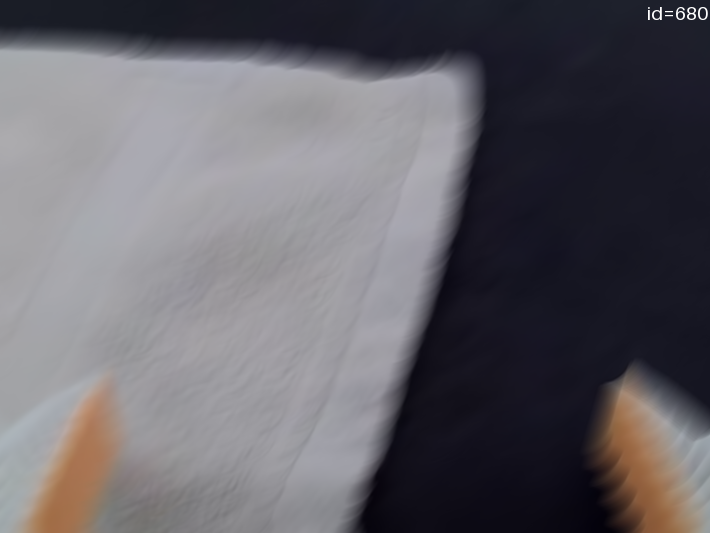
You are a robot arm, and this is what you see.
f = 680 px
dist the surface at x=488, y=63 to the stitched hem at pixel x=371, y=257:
7 cm
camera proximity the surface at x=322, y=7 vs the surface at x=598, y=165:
The surface at x=598, y=165
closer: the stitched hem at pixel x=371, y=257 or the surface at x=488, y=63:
The stitched hem at pixel x=371, y=257
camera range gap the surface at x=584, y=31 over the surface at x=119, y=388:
5 cm
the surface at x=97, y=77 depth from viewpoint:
19 cm
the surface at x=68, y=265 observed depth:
15 cm
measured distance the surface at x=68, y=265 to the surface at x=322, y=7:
11 cm
